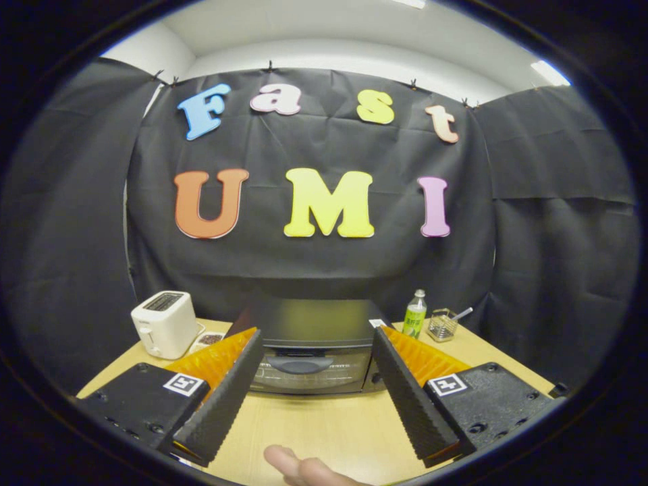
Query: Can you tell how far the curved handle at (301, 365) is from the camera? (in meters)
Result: 0.303
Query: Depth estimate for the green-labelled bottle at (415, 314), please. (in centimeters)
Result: 56.3
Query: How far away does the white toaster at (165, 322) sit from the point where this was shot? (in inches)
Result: 16.0
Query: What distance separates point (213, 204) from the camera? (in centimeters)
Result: 78.3
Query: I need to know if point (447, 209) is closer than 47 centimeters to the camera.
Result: nope
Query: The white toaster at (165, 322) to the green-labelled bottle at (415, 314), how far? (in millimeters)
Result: 674
